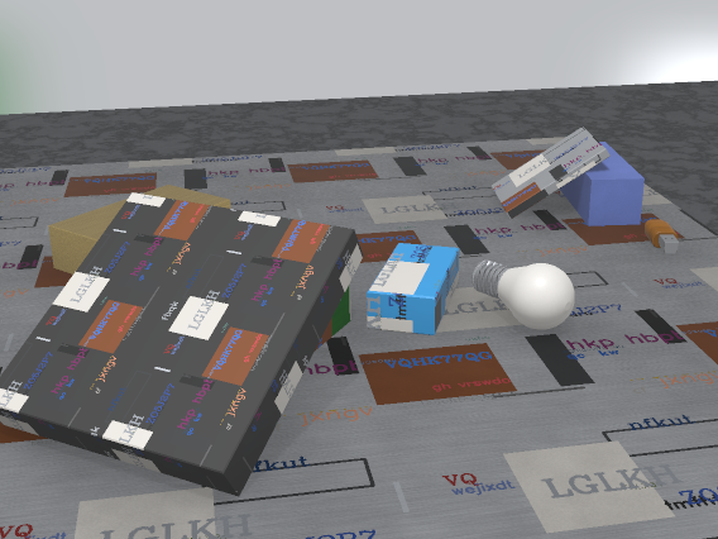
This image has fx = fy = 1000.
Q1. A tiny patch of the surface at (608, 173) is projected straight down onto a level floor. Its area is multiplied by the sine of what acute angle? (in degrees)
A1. 89°

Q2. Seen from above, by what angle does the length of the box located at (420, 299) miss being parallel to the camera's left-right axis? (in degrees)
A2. 75°

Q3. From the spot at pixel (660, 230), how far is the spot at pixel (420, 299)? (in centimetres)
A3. 18.2 centimeters

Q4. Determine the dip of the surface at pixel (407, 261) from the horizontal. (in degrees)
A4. 0°

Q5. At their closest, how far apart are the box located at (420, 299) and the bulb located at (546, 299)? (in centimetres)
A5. 1.2 centimeters

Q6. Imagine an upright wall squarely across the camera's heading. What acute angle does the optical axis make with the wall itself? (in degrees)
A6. 68°

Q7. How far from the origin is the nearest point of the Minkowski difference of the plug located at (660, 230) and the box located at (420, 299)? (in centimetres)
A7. 12.4 centimeters

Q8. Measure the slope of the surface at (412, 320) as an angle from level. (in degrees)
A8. 90°

